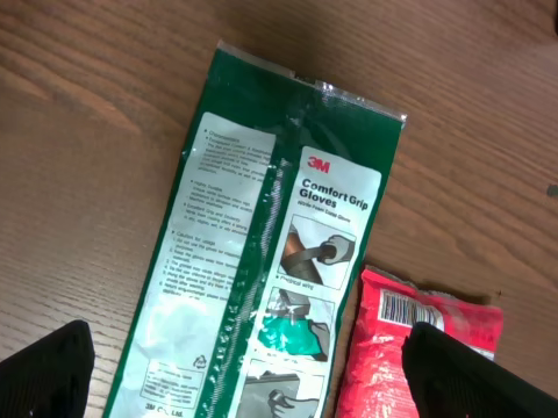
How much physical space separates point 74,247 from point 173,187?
72 mm

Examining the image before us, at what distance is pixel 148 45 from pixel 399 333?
9.76 inches

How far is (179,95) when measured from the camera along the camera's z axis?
9.68 inches

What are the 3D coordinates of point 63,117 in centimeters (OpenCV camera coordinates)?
(-13.6, -5.7, 22.5)

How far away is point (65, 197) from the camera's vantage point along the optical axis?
223mm

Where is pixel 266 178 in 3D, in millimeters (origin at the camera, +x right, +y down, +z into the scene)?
(-8, -20, 244)

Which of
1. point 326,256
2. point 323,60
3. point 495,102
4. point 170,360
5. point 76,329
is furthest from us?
point 495,102

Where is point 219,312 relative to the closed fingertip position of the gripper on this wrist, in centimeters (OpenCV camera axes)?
(-2.8, 3.1, 13.8)

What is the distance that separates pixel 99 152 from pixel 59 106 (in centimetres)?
3.8

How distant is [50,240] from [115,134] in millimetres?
78

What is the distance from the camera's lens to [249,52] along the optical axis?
0.261m

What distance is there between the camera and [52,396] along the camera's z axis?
76 millimetres

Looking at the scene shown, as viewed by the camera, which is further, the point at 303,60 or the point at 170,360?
the point at 303,60

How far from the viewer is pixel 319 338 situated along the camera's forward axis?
24.6 cm

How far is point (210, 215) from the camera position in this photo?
0.769ft

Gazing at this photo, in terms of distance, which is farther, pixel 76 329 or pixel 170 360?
pixel 170 360

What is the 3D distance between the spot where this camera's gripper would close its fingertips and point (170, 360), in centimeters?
15.3

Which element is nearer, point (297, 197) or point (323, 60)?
point (297, 197)

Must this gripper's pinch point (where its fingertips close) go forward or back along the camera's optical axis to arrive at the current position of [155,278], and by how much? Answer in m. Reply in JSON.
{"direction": "forward", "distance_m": 0.131}

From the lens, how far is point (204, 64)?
25.1 centimetres

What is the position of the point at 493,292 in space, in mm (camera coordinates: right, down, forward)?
(163, 64, 302)

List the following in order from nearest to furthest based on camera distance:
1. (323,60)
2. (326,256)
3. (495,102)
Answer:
(326,256)
(323,60)
(495,102)

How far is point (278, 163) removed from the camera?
0.808ft

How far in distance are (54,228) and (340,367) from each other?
20.9 cm

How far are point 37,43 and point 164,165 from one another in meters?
0.110

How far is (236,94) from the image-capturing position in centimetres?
24.2

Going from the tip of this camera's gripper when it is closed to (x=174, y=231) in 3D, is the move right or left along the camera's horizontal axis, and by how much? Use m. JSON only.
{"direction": "left", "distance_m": 0.055}
